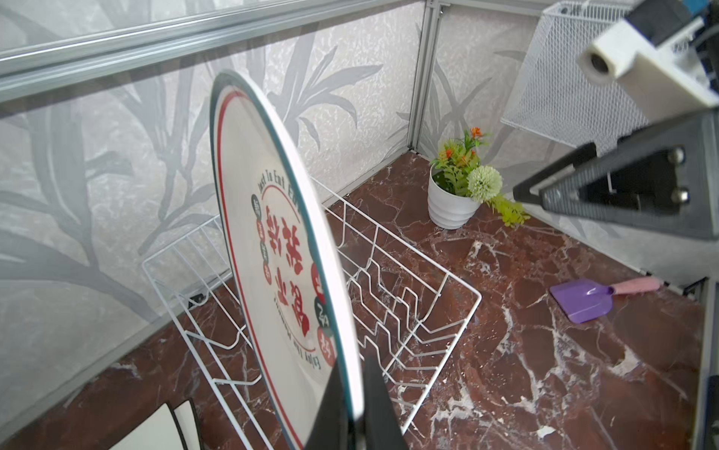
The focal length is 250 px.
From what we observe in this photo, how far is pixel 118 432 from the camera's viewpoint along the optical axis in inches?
14.70

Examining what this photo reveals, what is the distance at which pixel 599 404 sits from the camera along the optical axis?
0.39 metres

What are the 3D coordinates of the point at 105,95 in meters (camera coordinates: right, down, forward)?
(-0.308, -0.147, 0.305)

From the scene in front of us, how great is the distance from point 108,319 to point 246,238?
45.7 cm

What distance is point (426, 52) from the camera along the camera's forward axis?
2.207ft

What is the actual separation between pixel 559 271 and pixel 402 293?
34.0 centimetres

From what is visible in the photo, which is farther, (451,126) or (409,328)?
(451,126)

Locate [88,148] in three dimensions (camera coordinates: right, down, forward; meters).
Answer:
(-0.341, -0.090, 0.316)

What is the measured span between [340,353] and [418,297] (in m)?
0.47

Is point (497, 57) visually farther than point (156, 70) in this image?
Yes

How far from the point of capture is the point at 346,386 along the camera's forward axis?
0.221 feet

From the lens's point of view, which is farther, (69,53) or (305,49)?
(305,49)

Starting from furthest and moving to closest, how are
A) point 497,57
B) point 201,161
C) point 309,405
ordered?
point 497,57, point 201,161, point 309,405

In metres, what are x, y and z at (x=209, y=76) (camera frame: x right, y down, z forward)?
(-0.222, -0.205, 0.373)

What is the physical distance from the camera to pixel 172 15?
310 millimetres

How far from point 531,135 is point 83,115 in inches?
32.24

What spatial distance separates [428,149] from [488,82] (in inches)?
10.19

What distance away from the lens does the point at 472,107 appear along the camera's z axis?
686 millimetres

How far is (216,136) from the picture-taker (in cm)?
15.4

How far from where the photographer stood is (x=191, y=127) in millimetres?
388

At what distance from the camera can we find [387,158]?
0.81m

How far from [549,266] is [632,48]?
0.47 meters

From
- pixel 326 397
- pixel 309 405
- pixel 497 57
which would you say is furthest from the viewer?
pixel 497 57
